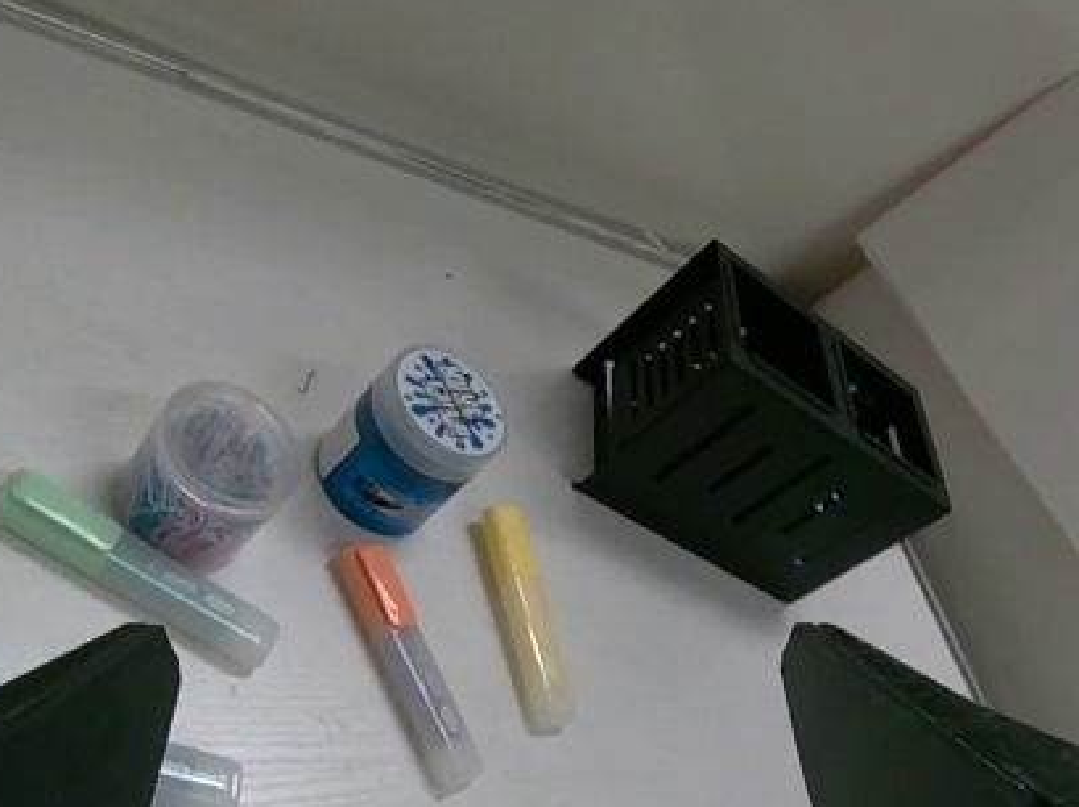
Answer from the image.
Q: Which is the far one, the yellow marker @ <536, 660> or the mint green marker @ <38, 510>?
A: yellow marker
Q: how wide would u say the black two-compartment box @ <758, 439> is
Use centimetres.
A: 21.9
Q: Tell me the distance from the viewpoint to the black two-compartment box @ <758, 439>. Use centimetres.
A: 57.8
